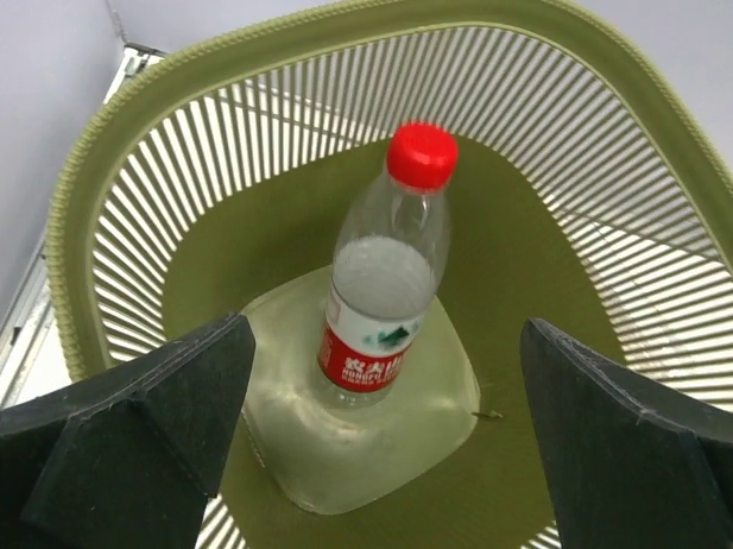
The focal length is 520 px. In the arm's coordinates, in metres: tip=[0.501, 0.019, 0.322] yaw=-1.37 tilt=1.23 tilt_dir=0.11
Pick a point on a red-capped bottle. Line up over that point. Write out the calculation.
Red-capped bottle: at (391, 252)
Where the gripper would land: (312, 403)
Offset right in the picture ~ 0.021 m
Offset up in the picture ~ 0.058 m
Picture right, in the arm's axes = (cos(yaw), sin(yaw)) = (cos(-1.37), sin(-1.37)) = (0.199, -0.980)
Picture up, in the arm's axes = (-sin(yaw), cos(yaw)) = (0.980, 0.199)
Move = offset right * picture right + offset up * picture up = 0.021 * (0.199, -0.980) + 0.058 * (0.980, 0.199) = (0.061, -0.009) m
Target = tip + move = (0.501, 0.019) + (0.061, -0.009) = (0.562, 0.010) m
Length of the move = sqrt(0.061**2 + (-0.009)**2) = 0.062 m
Lined up before the move (within 0.02 m)? 0.062 >= 0.02, so no
